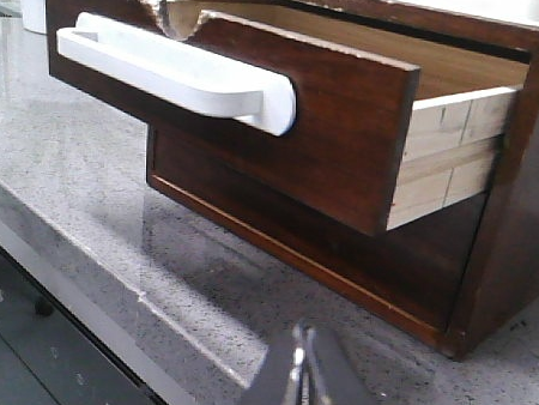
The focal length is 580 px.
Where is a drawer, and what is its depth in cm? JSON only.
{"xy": [388, 140], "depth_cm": 26.4}
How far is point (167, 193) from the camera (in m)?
0.564
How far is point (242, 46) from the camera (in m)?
0.310
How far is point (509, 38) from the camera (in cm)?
32.5
